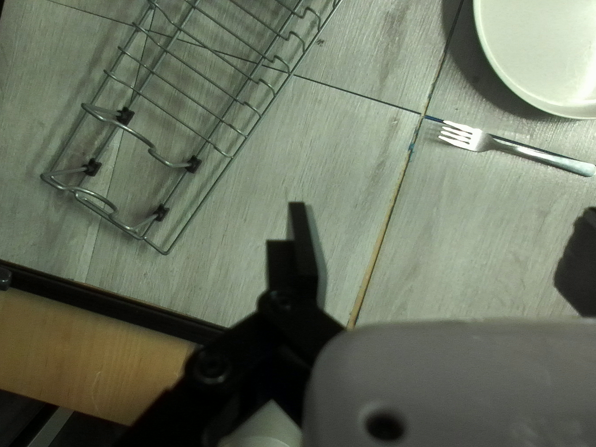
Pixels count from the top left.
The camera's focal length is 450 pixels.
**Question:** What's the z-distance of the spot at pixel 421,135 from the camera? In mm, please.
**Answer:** 502 mm

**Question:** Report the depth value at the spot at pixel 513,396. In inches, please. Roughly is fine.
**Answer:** 3 in

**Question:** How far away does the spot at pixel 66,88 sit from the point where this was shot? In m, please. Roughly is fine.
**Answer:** 0.47 m

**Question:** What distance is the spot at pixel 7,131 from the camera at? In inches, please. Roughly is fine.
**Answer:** 19 in

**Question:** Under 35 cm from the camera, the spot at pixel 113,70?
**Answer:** no

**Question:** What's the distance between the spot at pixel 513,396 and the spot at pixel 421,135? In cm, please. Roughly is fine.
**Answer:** 46 cm

